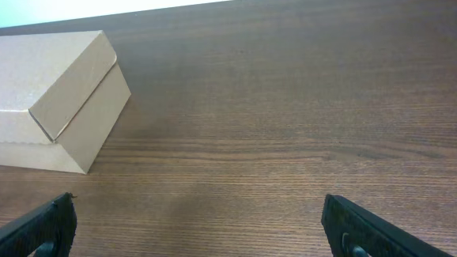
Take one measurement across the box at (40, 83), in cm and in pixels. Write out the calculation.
Physical size ≈ 16.0 cm
Edge pixels: (40, 34), (40, 168)
Apparent size = 168 − 34 = 134 px
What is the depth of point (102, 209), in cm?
24.7
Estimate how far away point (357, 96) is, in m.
0.30
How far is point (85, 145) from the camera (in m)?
0.28
